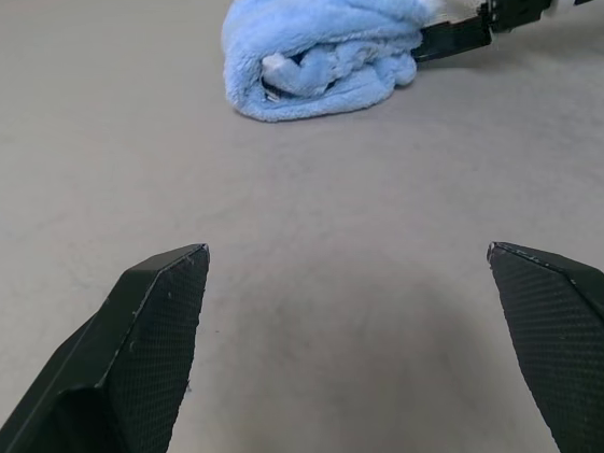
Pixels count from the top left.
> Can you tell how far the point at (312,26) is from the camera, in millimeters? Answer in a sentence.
In camera coordinates, the point at (312,26) has a depth of 242mm.
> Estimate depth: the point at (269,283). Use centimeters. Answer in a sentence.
The point at (269,283) has a depth from the camera of 18.7cm.
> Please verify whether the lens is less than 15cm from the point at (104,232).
No.
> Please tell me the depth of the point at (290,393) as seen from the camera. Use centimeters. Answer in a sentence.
The depth of the point at (290,393) is 15.3cm.
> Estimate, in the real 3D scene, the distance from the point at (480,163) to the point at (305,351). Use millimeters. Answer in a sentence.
The actual distance between the point at (480,163) and the point at (305,351) is close to 144mm.
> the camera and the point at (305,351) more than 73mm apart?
Yes.
